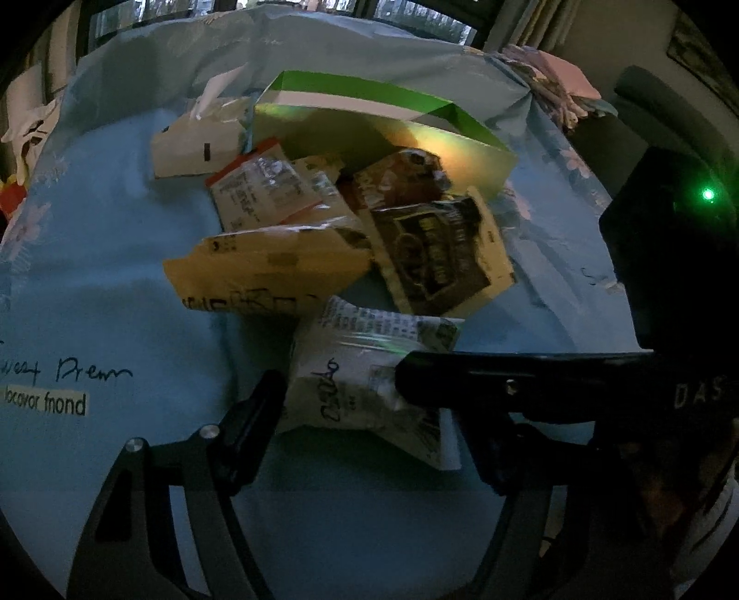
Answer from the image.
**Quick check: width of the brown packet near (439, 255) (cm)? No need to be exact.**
roughly 8 centimetres

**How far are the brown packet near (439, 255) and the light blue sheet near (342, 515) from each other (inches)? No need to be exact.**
roughly 6 inches

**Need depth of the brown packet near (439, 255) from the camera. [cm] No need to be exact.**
roughly 18 centimetres

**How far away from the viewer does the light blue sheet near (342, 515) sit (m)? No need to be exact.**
roughly 0.10 metres

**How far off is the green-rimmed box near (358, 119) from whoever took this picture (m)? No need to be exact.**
roughly 0.20 metres

